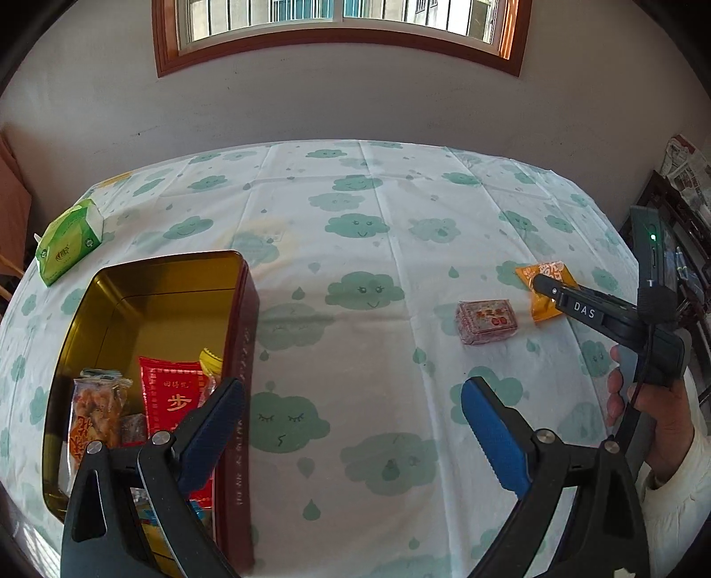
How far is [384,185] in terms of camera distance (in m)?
0.35

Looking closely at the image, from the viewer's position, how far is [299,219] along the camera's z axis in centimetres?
30.0

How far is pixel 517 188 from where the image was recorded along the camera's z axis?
0.40 m

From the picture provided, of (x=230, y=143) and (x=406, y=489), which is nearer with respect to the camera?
(x=406, y=489)

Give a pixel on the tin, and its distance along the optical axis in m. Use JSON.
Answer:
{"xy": [242, 337], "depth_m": 0.175}

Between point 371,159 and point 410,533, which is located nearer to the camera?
point 410,533

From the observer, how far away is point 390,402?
0.602ft

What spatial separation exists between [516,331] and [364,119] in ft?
3.52

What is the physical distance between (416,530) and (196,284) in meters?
0.26

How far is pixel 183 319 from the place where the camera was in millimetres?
214

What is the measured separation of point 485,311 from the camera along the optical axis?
0.20 m

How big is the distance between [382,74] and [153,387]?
117.9cm

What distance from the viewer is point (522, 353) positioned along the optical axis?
0.683 ft

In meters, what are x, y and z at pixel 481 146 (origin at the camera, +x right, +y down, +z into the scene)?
(0.602, -0.730, 1.036)

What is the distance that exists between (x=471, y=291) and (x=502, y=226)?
14.3 cm

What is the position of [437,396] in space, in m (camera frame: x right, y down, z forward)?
(0.061, 0.069, 0.187)

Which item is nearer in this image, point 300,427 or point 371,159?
point 300,427

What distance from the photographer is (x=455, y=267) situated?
0.27 m
